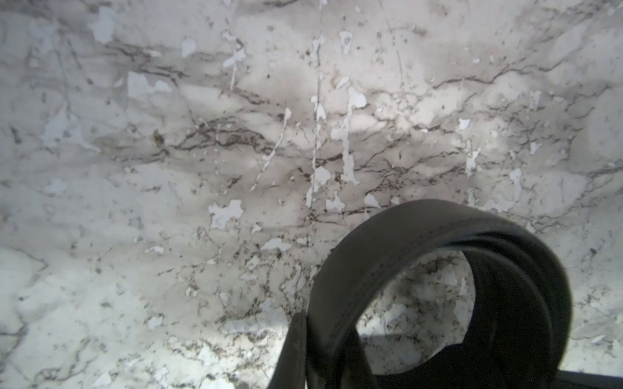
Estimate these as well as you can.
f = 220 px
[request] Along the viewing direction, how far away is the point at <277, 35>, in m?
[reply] Approximately 0.099m.
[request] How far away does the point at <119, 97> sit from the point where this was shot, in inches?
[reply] The point at <119, 97> sits about 3.6in away.
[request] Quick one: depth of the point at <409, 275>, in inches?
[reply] Depth: 4.9in.
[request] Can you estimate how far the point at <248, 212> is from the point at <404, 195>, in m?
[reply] Approximately 0.082m.
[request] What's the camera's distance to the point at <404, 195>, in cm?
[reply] The camera is 11.9cm from the point at <404, 195>.
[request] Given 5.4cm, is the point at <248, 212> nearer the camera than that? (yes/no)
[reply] no
